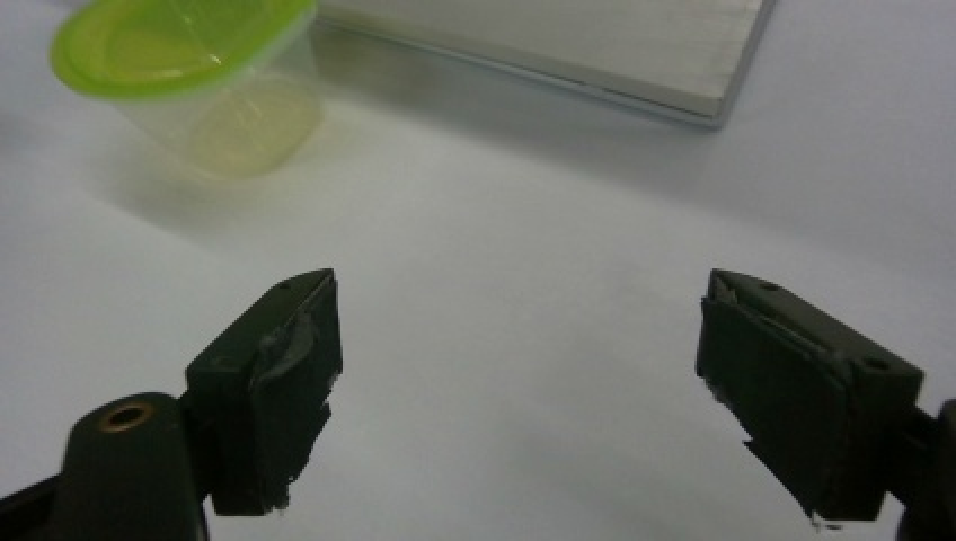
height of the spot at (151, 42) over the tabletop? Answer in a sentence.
Its height is 2.3 in.
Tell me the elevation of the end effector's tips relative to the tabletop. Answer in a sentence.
The tips are 2.4 in up.
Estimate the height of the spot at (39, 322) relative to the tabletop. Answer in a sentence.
It's 0.0 in up.
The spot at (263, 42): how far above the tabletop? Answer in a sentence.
Its height is 2.4 in.
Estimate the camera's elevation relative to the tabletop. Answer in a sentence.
The camera is at 6.4 in.
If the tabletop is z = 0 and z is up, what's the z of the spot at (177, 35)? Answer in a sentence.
Its height is 2.3 in.
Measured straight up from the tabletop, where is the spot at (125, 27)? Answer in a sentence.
Its height is 2.3 in.
